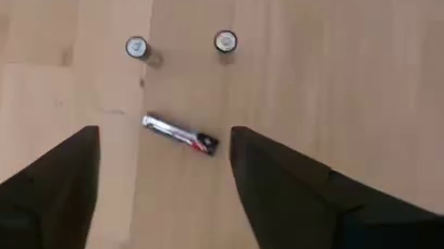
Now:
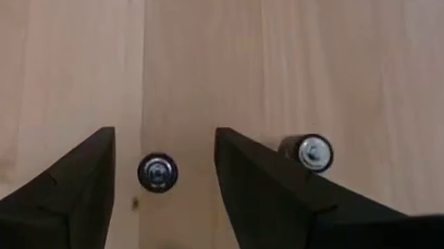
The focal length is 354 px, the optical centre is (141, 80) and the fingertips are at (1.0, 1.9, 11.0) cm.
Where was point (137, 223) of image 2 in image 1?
[142, 95]
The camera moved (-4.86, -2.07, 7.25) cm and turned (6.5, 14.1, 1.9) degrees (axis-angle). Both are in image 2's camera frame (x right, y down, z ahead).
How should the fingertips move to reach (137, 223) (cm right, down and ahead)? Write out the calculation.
Match in image 1: (142, 95)
Lens distortion: small
With the camera's turn undone = (142, 95) rotated by (-6.5, -14.1, -1.9) degrees = (54, 138)
Parallax in y = 138 - 223 = -85 px
Pixels from centre = 138 - 80 = 58 px
Depth = (focal length × move down - pixels from centre × move ahead) / parallax = (354 × (-2.07) - 58 × 7.25) / (-85) = (-732.78 - 420.5) / (-85) = -1153.28 / (-85) = 13.6 cm
Right of the camera = (x - centre x) × depth / focal length = (137 - 141) × 13.6 / 354 = -0.2 cm
Down from the camera = (y - centre y) × depth / focal length = (223 - 80) × 13.6 / 354 = 5.5 cm
Offset = (right, down, depth) - fingertips = (-0.2, 5.5, 13.6) - (1.0, 1.9, 11.0) = (-1.2, 3.6, 2.6) cm
Between the fingers? no
